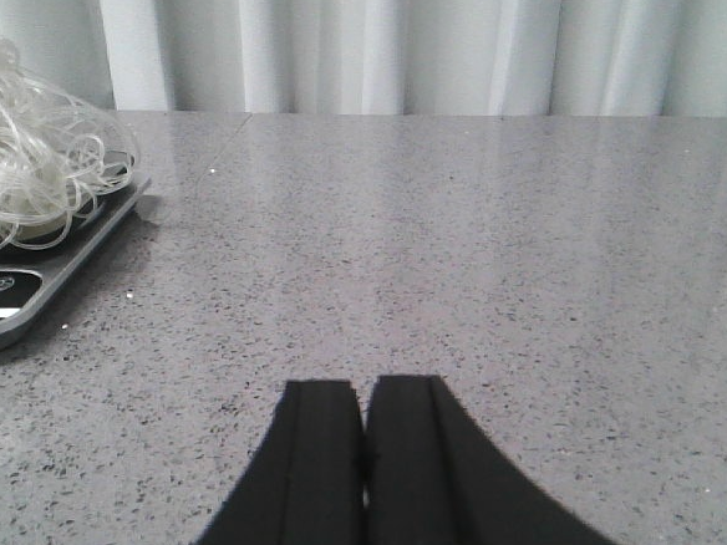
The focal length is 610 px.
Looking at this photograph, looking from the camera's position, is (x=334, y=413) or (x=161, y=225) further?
(x=161, y=225)

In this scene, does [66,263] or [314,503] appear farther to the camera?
[66,263]

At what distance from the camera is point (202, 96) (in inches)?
27.28

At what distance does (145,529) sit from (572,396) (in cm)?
16.7

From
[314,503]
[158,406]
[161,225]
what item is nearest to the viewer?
[314,503]

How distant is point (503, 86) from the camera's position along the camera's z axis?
67.2 cm

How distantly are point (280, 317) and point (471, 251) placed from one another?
0.131 metres

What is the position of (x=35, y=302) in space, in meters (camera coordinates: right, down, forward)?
(-0.145, 0.013, 0.271)

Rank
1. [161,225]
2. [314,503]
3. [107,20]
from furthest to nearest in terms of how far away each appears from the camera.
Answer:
[107,20]
[161,225]
[314,503]

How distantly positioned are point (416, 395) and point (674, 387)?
199 mm

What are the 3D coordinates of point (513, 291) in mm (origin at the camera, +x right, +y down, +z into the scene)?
(80, 10, 329)

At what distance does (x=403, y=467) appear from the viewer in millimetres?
86

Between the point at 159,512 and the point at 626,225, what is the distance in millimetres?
335

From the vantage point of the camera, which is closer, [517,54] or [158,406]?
[158,406]

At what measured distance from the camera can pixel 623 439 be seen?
23.2 centimetres

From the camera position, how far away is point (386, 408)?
0.099 metres

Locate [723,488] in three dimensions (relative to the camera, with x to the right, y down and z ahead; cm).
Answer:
(12.1, 7.3, 21.2)

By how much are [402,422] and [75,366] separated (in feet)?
0.704

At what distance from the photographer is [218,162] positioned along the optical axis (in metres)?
0.521

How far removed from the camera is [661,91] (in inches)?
26.39

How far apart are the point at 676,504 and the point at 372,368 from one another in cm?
12.0

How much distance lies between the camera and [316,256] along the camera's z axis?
36.2 cm

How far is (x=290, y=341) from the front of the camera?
0.284 m
